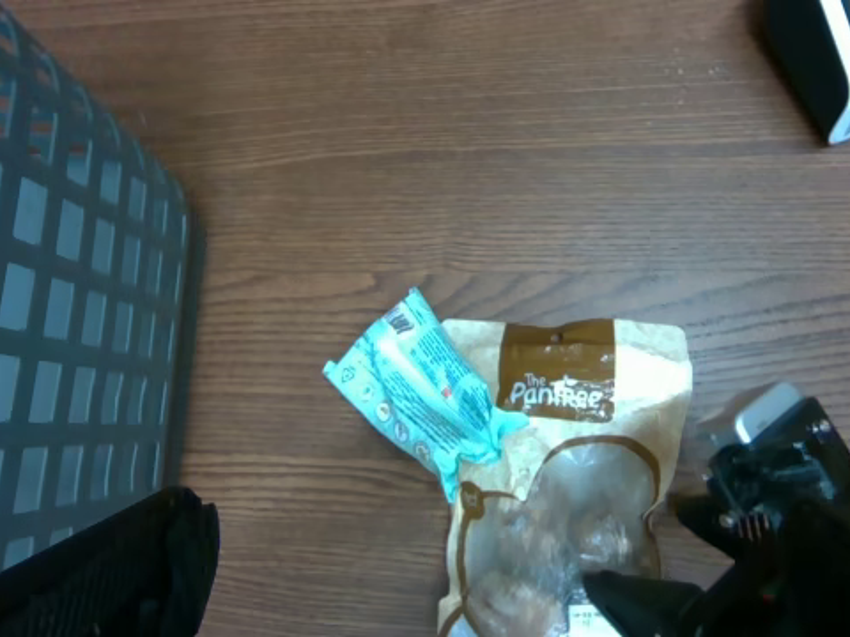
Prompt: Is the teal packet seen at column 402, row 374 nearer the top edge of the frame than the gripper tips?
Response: Yes.

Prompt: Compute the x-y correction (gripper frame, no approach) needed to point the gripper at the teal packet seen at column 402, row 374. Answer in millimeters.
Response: Left 46 millimeters and down 105 millimeters.

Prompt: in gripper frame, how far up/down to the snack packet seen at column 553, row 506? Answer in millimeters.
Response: Down 165 millimeters.

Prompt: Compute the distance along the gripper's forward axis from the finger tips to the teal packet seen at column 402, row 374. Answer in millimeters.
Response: ~218 millimeters.

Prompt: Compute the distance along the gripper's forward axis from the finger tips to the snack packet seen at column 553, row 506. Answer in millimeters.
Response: ~173 millimeters.

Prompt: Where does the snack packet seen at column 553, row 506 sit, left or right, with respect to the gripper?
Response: Right.

